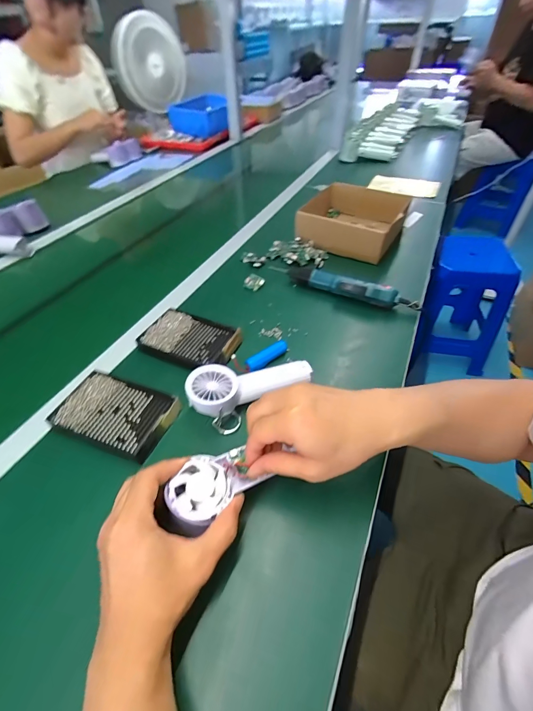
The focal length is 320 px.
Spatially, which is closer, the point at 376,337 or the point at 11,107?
the point at 376,337

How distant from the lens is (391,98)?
80.98 inches

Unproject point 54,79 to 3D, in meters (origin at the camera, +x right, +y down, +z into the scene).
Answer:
(-0.749, -0.973, 1.140)

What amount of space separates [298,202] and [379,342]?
60.6cm

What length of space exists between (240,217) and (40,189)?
2.993ft

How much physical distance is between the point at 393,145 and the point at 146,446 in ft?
4.520

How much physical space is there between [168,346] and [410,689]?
0.495m

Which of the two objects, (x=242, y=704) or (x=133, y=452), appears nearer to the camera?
(x=242, y=704)

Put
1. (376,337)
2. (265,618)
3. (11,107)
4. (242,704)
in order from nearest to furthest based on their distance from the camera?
(242,704)
(265,618)
(376,337)
(11,107)

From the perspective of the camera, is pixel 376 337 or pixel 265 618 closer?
pixel 265 618

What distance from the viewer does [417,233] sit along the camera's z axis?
771 millimetres

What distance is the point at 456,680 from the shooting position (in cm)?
34.2

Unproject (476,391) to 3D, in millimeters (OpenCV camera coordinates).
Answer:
(228, 39, 353)

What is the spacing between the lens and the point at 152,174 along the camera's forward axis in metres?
1.226

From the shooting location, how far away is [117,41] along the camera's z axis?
4.504ft

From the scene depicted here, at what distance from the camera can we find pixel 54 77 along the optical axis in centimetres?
114.0

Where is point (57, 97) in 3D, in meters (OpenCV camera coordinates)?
(-0.763, -0.940, 1.179)

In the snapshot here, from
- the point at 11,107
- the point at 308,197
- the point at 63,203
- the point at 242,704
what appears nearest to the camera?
the point at 242,704

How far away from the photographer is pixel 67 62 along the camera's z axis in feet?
3.849

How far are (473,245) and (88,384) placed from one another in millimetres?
1454

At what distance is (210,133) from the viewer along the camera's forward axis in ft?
4.629

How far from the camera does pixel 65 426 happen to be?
39.9 cm

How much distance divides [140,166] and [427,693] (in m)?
1.521
